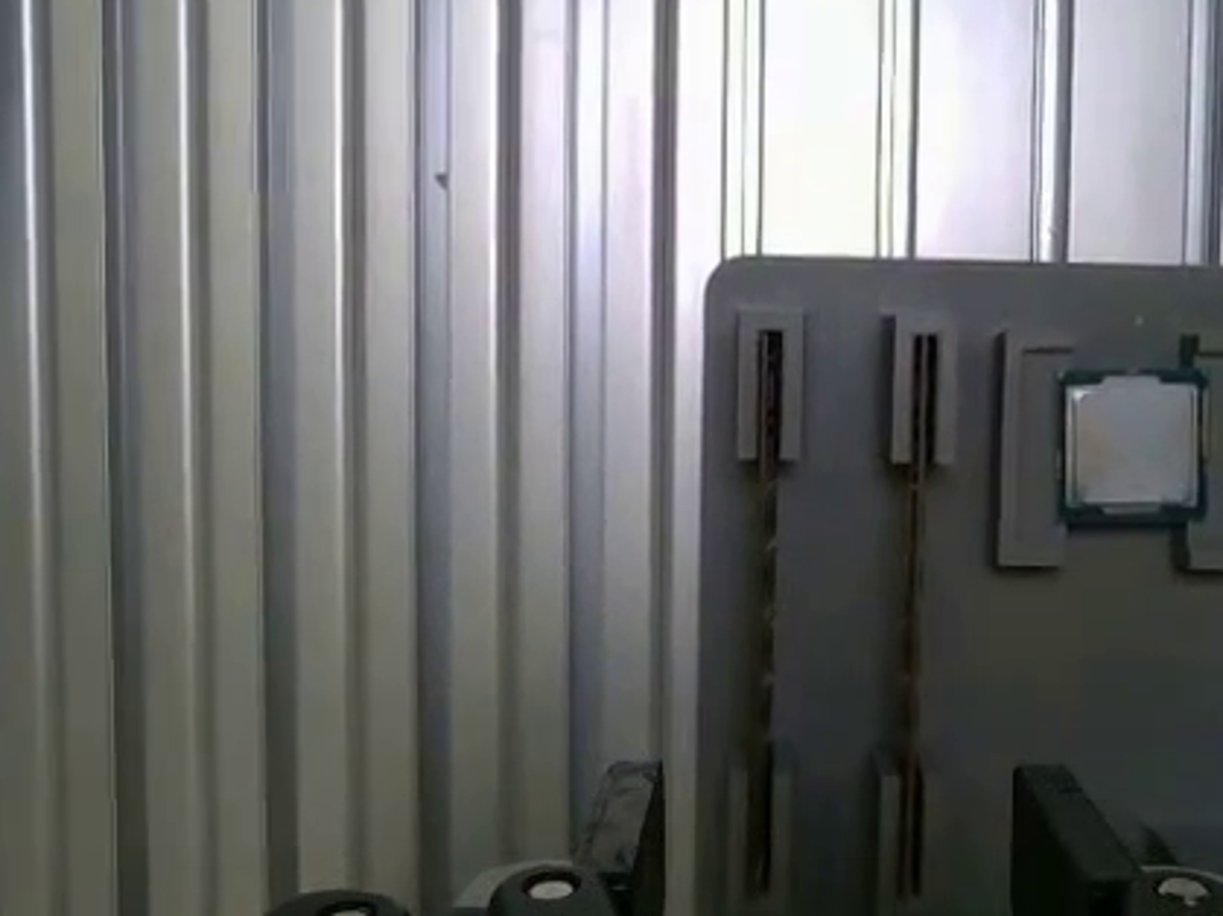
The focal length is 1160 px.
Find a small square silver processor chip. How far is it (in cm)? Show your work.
Location: (1128, 424)
Edge pixels: (1130, 376), (1133, 522)
Size in pixels = √((1133 - 1130)² + (522 - 376)²) = 146 px
Actual size ≈ 3.5 cm
Distance from the camera = focal length × actual size / size in pixels = 1160 × 3.5 / 146 = 27.8 cm
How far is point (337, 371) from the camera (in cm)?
29.5
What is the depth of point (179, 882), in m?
0.302
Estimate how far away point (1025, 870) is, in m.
0.136
